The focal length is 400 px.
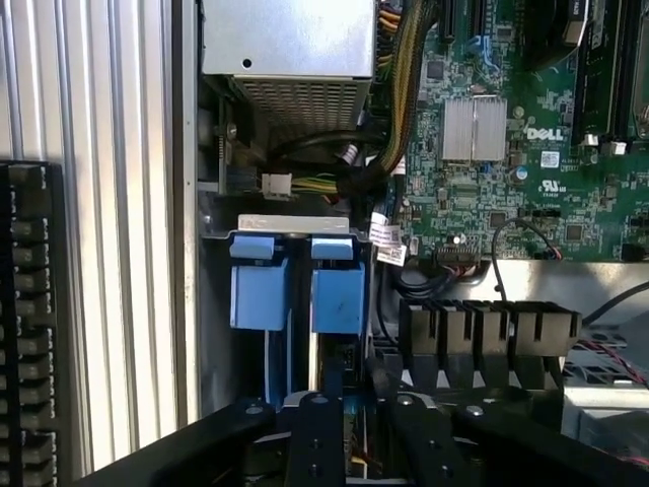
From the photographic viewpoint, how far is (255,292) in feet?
0.535

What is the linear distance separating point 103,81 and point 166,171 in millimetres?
84

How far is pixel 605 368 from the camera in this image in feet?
0.818

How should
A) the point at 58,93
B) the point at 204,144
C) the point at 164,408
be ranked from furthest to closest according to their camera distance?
the point at 164,408 > the point at 58,93 > the point at 204,144

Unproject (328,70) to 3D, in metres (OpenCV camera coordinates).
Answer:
(0.002, -0.065, 0.145)

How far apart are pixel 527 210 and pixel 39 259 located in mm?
365

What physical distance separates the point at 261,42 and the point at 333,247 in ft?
0.263

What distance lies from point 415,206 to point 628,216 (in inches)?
6.32

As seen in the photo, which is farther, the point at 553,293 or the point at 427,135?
the point at 553,293

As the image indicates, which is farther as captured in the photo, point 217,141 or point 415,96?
point 415,96

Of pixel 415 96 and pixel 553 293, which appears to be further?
pixel 553 293

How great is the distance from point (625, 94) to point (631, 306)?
15.9 centimetres

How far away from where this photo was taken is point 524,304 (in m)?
0.248

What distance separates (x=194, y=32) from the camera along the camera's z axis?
143mm

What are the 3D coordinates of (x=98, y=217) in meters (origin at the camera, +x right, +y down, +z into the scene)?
(-0.183, -0.025, 0.323)

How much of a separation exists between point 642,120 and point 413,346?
240 millimetres

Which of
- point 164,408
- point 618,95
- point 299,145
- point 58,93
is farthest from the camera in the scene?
point 164,408

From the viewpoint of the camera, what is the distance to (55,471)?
321 millimetres

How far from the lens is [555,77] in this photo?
286 millimetres

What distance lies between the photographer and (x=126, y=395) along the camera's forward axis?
1.118 ft

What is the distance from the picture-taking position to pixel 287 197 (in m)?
0.227

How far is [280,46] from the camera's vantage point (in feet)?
0.473

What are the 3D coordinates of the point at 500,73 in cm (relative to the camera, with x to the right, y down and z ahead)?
(12.7, -12.6, 28.5)
